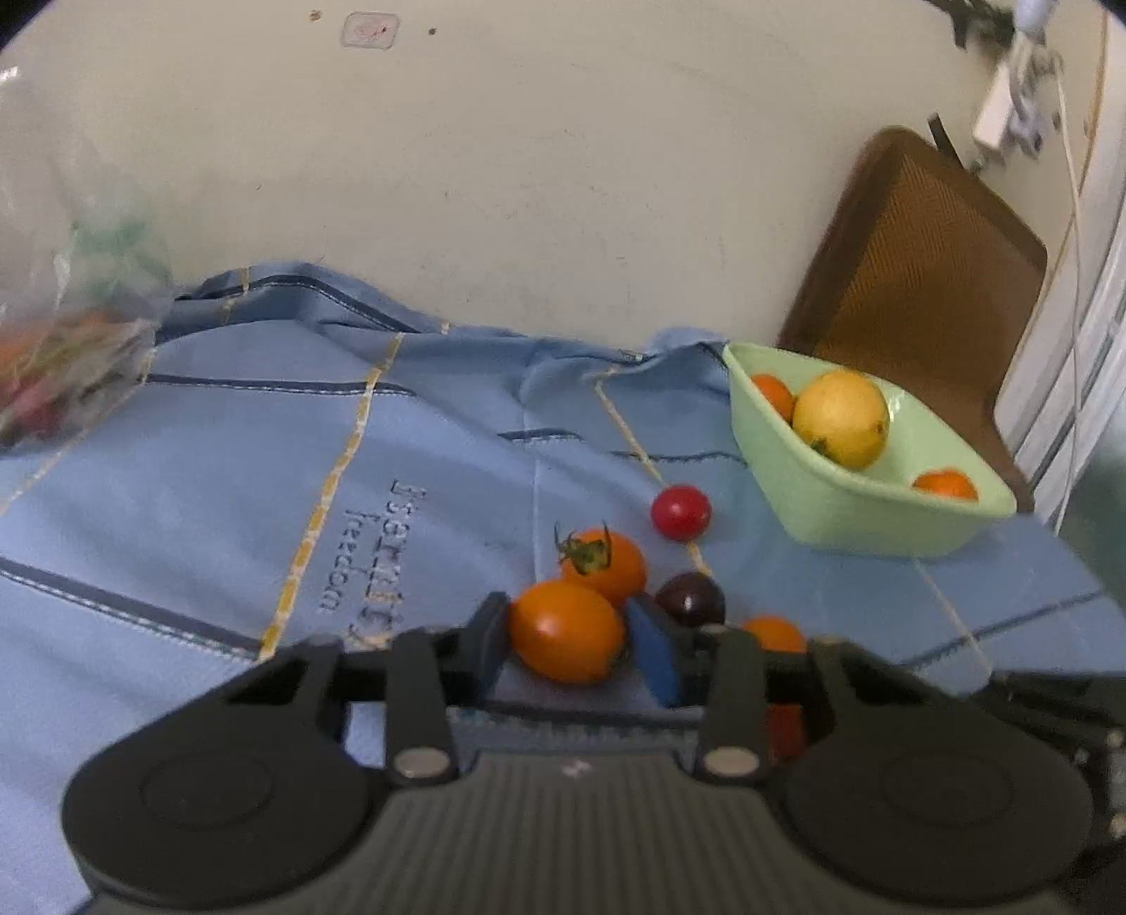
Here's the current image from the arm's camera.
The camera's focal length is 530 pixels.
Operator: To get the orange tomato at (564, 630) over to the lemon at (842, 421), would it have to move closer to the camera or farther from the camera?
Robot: farther
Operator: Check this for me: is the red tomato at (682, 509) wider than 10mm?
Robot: yes
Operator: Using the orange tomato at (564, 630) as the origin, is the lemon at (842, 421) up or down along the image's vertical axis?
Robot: up
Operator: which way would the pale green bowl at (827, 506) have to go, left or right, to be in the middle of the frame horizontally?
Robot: left
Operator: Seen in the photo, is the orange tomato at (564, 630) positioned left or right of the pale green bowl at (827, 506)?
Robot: left
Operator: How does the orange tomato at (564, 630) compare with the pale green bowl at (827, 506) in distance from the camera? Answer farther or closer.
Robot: closer
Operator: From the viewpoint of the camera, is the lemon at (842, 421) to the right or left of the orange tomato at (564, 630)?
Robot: right
